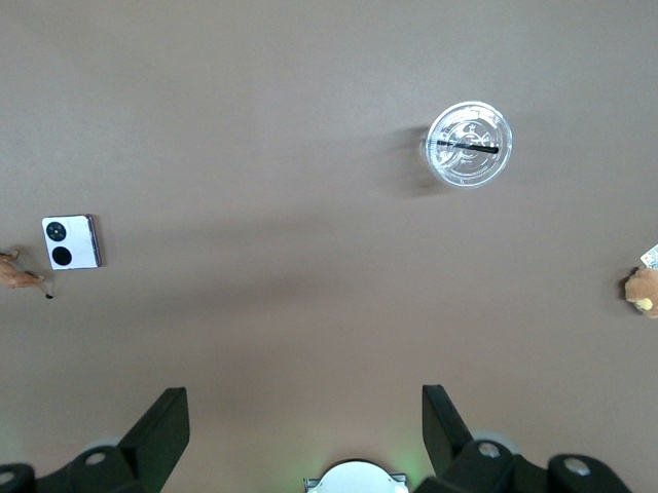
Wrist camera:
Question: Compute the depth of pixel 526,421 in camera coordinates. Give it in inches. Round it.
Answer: 27 inches.

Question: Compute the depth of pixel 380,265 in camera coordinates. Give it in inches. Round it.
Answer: 25 inches.

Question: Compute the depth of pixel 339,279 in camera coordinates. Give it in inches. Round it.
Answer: 25 inches.

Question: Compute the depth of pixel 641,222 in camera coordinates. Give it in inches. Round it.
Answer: 24 inches.

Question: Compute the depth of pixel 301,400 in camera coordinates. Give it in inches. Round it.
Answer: 27 inches.

